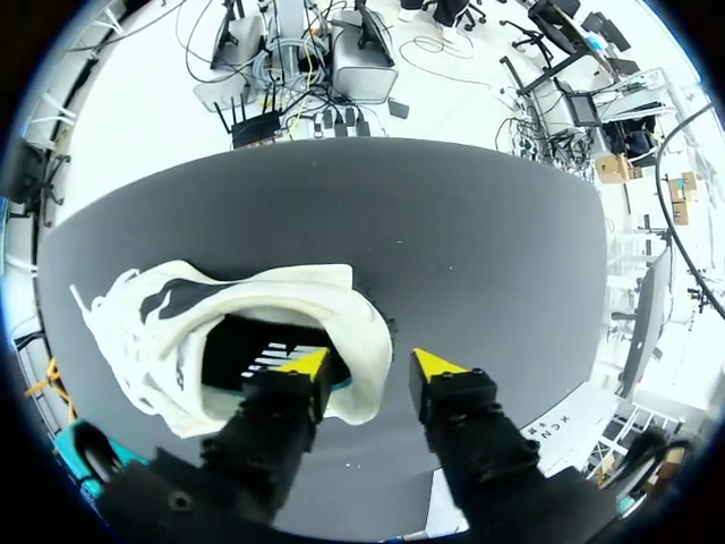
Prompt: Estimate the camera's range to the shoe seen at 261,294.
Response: From the viewpoint of this photo, the shoe seen at 261,294 is 10.5 centimetres away.

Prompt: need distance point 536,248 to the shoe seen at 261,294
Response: A straight line from point 536,248 to the shoe seen at 261,294 would be 29.0 centimetres long.

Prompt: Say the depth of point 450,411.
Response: Point 450,411 sits 7.0 centimetres from the camera.

